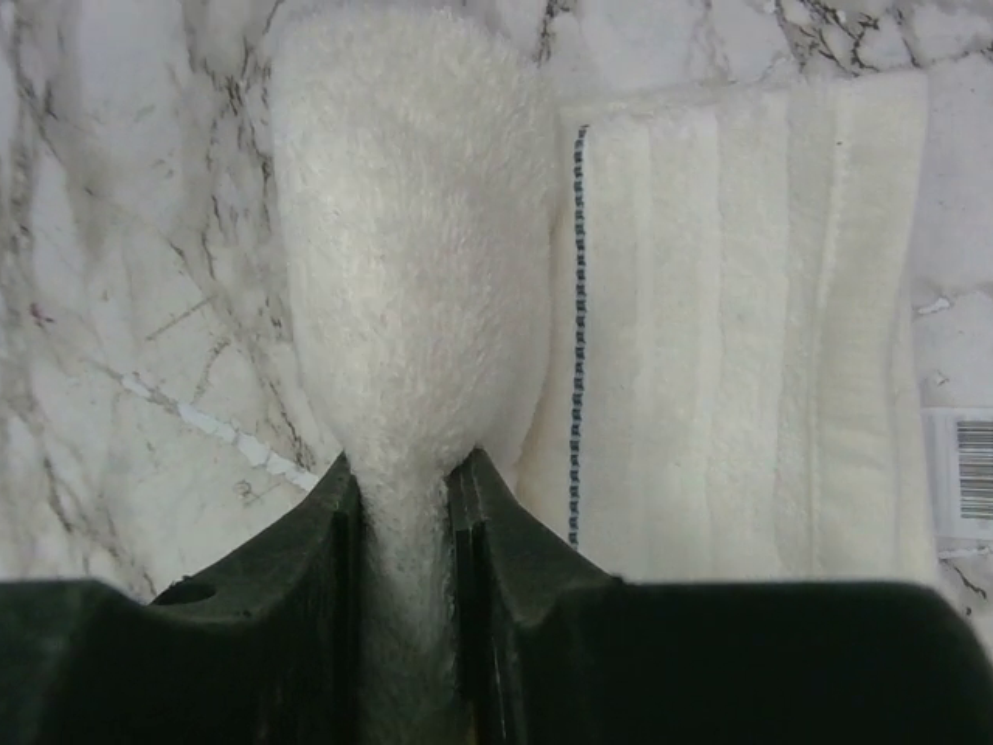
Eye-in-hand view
**Question:** What side-to-side motion aligns the claw with the towel located at column 723, row 464? Use a full sentence.
**Answer:** The off-center distance of the towel located at column 723, row 464 from the gripper centerline is 3 in to the right.

